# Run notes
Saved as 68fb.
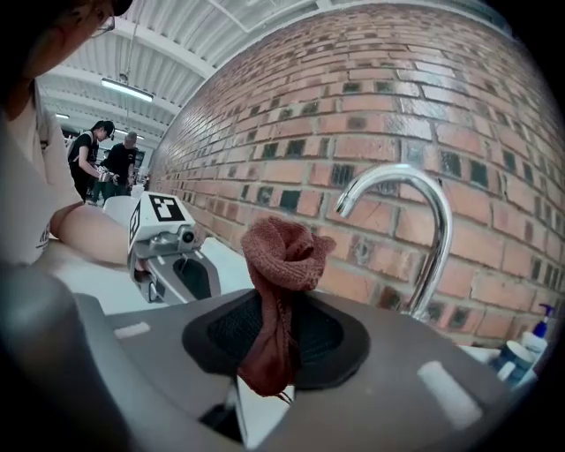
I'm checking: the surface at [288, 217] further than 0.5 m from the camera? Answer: no
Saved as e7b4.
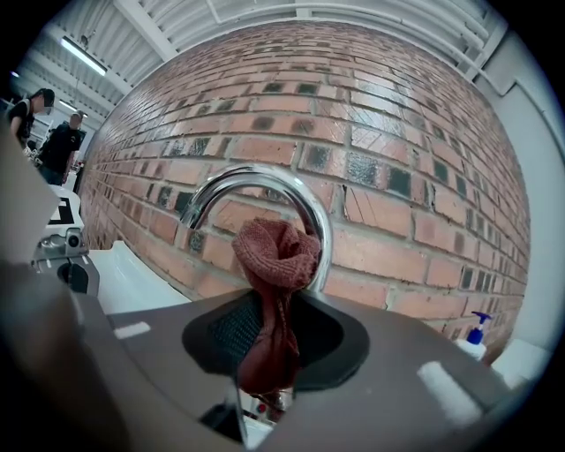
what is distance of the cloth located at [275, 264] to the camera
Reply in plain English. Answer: That's 0.074 m.
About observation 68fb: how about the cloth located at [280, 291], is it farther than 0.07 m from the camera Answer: yes
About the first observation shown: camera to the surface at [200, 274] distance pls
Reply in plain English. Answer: Roughly 0.159 m from the viewpoint.
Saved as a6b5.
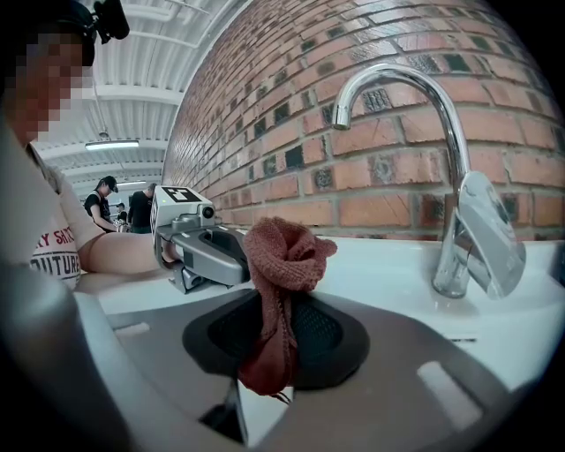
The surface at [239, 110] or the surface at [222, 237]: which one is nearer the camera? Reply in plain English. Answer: I'd say the surface at [222, 237].
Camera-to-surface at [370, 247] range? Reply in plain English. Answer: It's roughly 0.180 m from the lens.
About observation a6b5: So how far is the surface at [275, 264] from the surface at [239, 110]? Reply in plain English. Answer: Close to 0.521 m.
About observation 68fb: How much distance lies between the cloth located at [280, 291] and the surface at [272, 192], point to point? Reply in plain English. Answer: Roughly 0.252 m in a straight line.
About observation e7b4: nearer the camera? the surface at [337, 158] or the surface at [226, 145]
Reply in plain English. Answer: Closer: the surface at [337, 158]
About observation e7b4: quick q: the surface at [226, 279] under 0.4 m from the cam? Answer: yes
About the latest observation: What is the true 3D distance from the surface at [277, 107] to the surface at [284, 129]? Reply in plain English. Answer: About 0.074 m apart.
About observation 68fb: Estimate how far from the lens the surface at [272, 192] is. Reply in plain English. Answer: The surface at [272, 192] sits about 0.313 m away.
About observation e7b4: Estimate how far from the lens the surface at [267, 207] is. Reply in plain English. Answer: 0.197 m from the camera.
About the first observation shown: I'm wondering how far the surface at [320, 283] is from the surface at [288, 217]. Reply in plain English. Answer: I get 0.148 m.
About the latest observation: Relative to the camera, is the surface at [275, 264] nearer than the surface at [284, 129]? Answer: yes
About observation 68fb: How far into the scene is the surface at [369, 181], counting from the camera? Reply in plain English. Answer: I'd estimate 0.127 m.
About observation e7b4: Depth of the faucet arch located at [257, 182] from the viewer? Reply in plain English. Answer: It's 0.109 m away.
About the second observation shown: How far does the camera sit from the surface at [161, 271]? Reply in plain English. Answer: Estimated at 0.218 m.
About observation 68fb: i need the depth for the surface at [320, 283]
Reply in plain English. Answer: Depth: 0.234 m.
